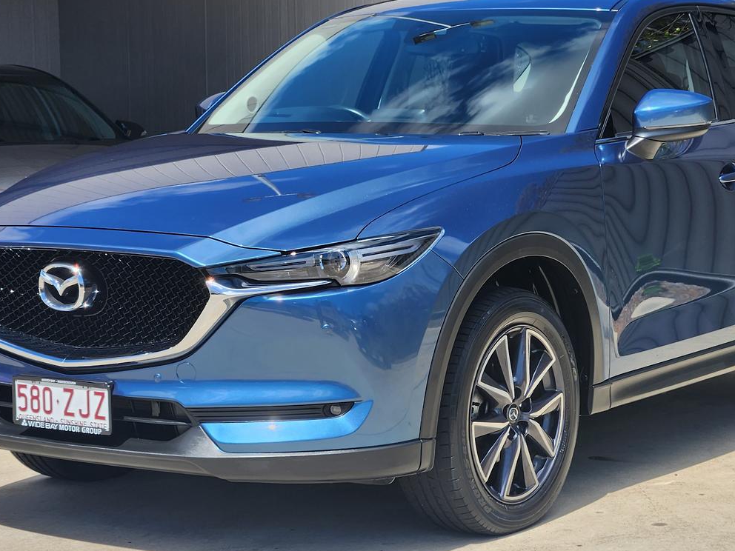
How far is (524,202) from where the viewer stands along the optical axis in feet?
15.0

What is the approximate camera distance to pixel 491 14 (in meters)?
5.53

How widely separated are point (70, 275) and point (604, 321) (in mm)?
1749

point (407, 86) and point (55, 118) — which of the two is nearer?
point (407, 86)

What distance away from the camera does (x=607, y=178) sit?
4.95 meters

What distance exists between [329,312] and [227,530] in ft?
3.69

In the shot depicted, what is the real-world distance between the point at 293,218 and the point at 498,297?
29.1 inches

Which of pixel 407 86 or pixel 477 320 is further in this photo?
pixel 407 86

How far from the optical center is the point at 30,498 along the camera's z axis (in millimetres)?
5316

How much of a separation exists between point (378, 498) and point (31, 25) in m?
14.8

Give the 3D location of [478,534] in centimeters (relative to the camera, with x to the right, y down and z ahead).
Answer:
(35, 81, 463)

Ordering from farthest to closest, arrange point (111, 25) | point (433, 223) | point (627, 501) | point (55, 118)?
point (111, 25), point (55, 118), point (627, 501), point (433, 223)

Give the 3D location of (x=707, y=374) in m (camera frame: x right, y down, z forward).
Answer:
(1.27, 0.37, 5.50)

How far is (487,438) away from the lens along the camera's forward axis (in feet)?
15.2

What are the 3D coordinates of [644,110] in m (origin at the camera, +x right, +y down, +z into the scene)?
(0.94, -0.56, 5.01)

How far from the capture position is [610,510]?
16.5 feet

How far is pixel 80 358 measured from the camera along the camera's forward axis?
4.34m

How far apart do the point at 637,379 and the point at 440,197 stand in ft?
4.02

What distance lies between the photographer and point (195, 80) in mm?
14553

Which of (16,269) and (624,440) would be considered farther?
(624,440)

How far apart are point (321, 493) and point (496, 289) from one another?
3.81 ft

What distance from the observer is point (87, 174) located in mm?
4834

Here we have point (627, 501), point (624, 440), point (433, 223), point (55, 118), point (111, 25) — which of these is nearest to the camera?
point (433, 223)
